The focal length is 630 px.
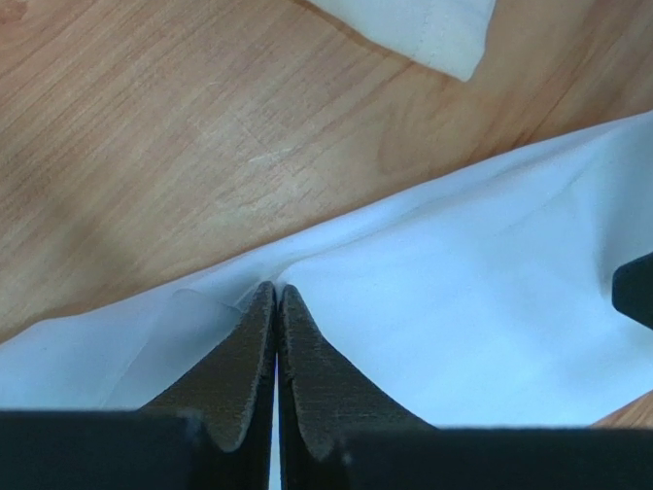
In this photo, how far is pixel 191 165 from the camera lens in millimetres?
148

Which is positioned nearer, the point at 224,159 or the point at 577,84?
the point at 224,159

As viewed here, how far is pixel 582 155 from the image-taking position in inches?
6.84

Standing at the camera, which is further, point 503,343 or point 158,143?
point 503,343

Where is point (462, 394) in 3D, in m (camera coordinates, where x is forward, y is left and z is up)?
(0.175, -0.036, -0.040)

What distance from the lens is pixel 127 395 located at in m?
0.150

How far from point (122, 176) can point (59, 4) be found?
4.1 cm

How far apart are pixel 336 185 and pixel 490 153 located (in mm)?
44

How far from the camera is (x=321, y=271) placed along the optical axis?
15.8cm

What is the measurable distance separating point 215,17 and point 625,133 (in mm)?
116

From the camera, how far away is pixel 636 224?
18.4 cm

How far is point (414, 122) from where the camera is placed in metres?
0.165

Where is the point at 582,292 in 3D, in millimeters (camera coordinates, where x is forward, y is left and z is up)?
(181, -71, -13)

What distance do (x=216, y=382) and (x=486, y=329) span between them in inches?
4.07

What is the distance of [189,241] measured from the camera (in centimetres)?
15.0

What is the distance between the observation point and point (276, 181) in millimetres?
155

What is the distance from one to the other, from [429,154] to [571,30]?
0.055m

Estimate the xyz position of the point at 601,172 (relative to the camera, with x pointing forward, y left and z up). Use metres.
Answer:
(0.177, -0.075, 0.020)

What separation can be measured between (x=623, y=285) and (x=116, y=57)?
0.138 meters

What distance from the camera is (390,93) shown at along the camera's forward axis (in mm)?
162

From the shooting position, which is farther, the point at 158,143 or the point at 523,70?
the point at 523,70
